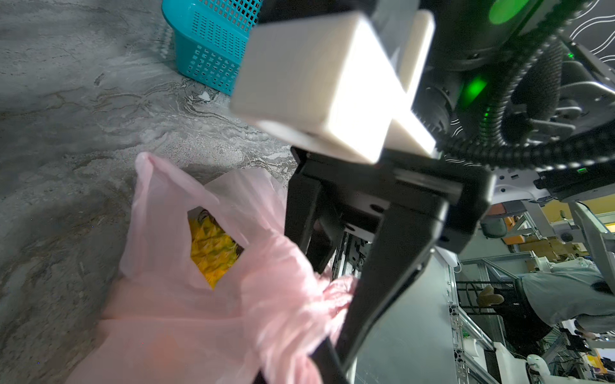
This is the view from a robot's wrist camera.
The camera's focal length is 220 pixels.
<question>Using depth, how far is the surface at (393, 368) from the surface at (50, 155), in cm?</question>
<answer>~66.6 centimeters</answer>
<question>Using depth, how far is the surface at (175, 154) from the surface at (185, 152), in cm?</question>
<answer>~1.6 centimeters</answer>
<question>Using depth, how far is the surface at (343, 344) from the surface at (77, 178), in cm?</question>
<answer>~32.7 centimeters</answer>
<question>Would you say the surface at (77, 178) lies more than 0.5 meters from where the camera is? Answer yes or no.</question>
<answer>no</answer>
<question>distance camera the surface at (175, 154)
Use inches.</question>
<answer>~12.9 inches</answer>
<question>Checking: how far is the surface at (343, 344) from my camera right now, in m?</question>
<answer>~0.090 meters</answer>
